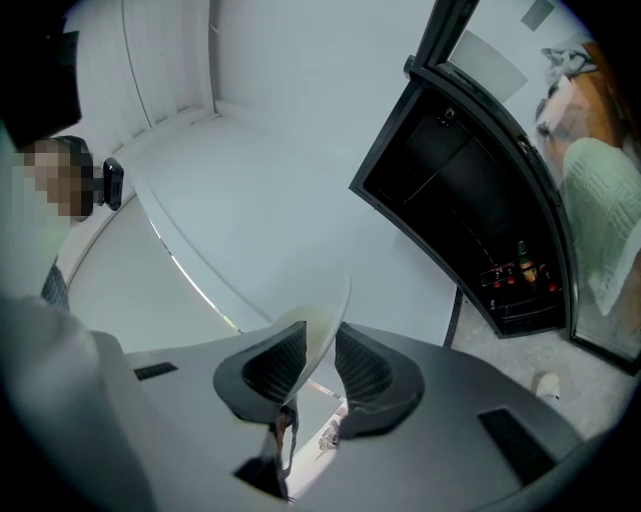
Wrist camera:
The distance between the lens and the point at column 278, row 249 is 0.616 m.
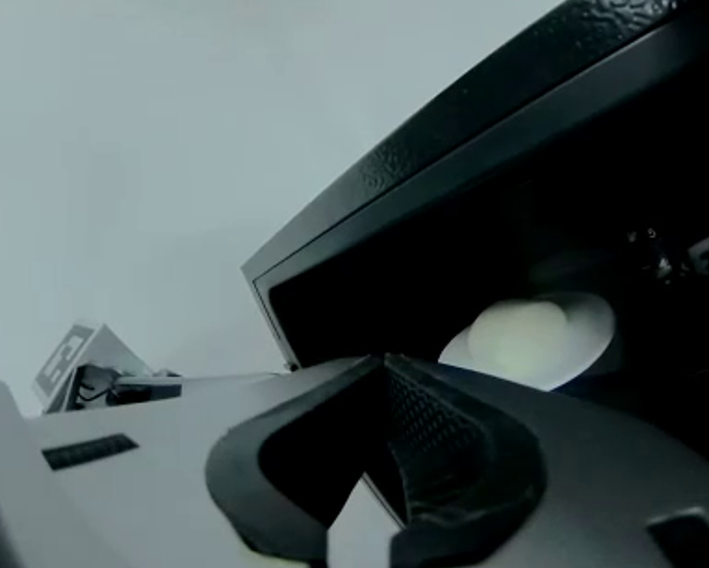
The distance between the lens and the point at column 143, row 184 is 0.458 m.
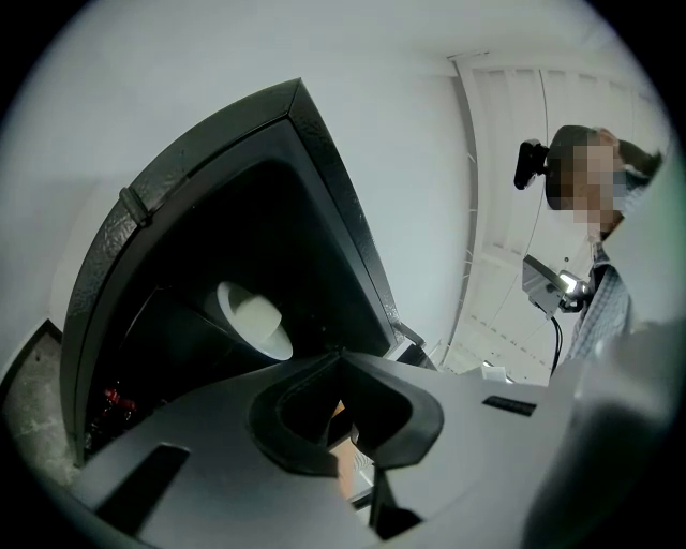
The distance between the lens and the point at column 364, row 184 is 0.583 m.
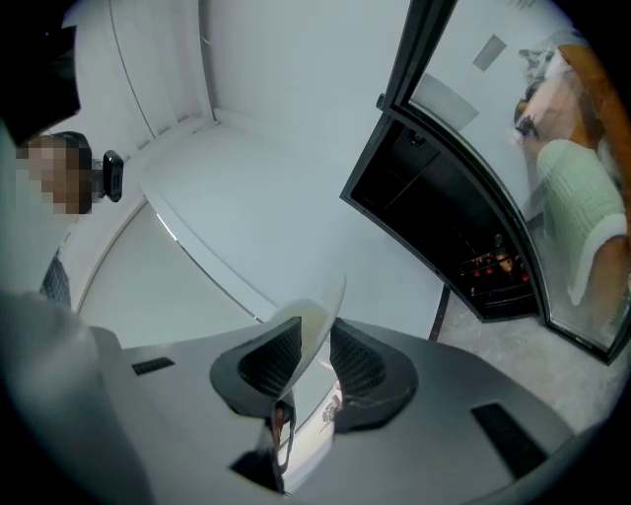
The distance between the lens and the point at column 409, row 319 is 0.706 m.
